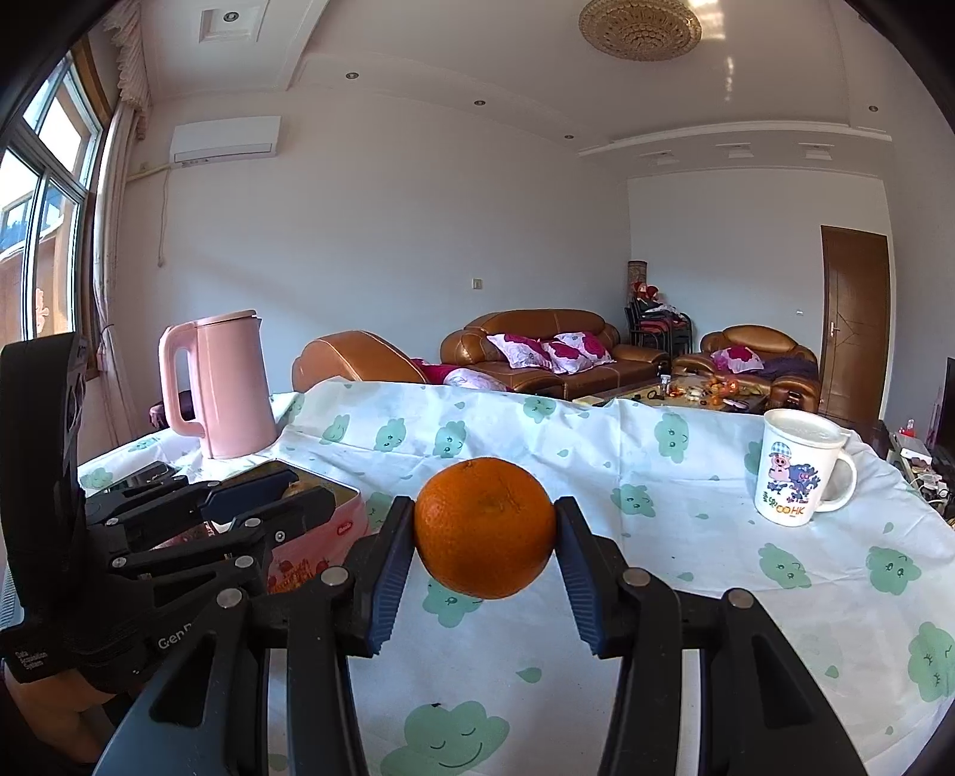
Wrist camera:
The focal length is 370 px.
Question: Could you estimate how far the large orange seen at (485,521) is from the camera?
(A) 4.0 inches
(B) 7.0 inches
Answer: (A)

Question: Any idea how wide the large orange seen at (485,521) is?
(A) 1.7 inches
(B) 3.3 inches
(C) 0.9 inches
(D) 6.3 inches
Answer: (A)

